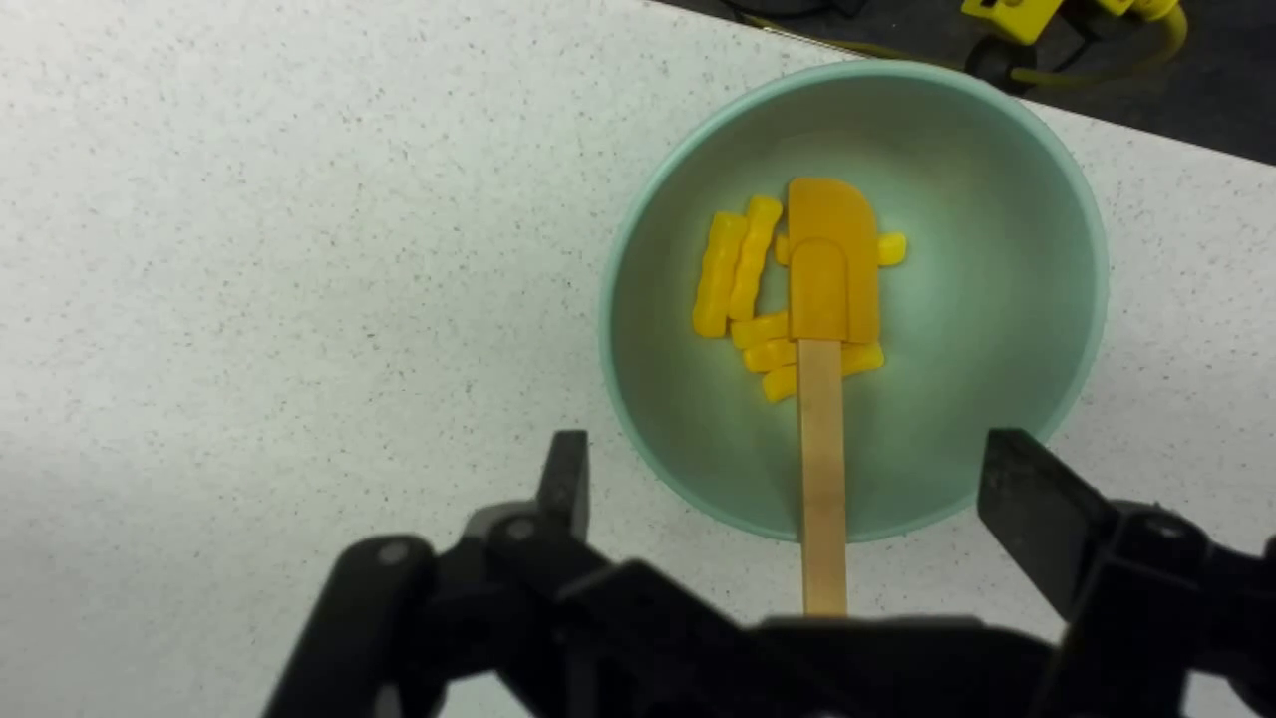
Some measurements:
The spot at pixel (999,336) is 52 millimetres above the table.
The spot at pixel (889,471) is 63 millimetres above the table.
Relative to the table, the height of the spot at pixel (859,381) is 20 millimetres.
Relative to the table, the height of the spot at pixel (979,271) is 35 millimetres.
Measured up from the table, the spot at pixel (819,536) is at 96 millimetres.
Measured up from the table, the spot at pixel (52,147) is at 0 millimetres.
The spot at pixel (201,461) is 0 millimetres above the table.
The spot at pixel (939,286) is 19 millimetres above the table.
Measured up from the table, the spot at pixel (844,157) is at 27 millimetres.
